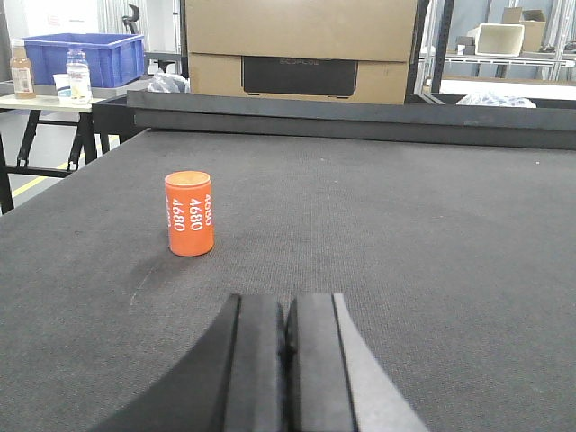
Next, the distance between the blue crate at (x=89, y=52) and the orange cylinder at (x=190, y=215). [millimetres]
=> Taking depth into account, the blue crate at (x=89, y=52) and the orange cylinder at (x=190, y=215) are 1278 millimetres apart.
Determine the distance from the spot at (x=276, y=413) to the spot at (x=209, y=366). [millimetres]
=> From the spot at (x=276, y=413) to the spot at (x=209, y=366) it is 17 millimetres.
I'd like to know the distance between the spot at (x=200, y=209) and the spot at (x=268, y=202). [millimetres]
=> A string stretched from the spot at (x=200, y=209) to the spot at (x=268, y=202) would measure 177 millimetres.
